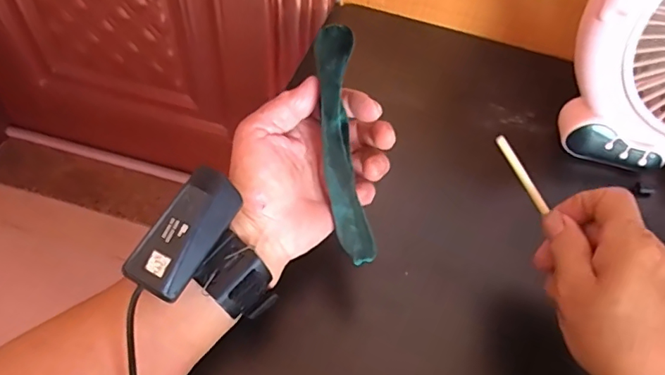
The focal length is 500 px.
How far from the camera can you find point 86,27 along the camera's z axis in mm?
989

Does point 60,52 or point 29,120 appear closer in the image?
point 60,52

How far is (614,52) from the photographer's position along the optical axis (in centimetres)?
38.2

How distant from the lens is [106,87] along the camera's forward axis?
1180 mm

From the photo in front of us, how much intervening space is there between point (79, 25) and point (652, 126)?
99.5 centimetres

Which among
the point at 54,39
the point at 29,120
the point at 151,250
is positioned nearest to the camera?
the point at 151,250

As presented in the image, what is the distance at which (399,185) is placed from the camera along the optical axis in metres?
0.68

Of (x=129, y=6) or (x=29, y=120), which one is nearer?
(x=129, y=6)

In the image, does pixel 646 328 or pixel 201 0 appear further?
pixel 201 0

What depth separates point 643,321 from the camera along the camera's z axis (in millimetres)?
260

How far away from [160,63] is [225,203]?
85.4cm

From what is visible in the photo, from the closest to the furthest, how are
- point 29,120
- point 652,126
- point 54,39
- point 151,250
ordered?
point 151,250
point 652,126
point 54,39
point 29,120

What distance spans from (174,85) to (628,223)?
0.99 metres

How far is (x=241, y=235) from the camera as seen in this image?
30.1 centimetres

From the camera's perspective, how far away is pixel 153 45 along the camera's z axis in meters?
0.99

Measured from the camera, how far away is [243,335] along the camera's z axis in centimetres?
37.1

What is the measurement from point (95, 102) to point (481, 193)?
102.6 centimetres

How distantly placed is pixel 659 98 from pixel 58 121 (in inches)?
54.70

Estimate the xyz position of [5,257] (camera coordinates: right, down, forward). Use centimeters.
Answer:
(-85.1, 18.3, 129.0)

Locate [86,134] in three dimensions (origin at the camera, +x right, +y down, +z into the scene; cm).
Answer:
(-68.1, -14.8, 137.4)

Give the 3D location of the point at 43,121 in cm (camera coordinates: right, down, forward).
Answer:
(-79.2, -18.0, 135.7)

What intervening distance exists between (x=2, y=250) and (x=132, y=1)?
804 millimetres

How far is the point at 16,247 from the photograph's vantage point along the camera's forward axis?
4.277 ft
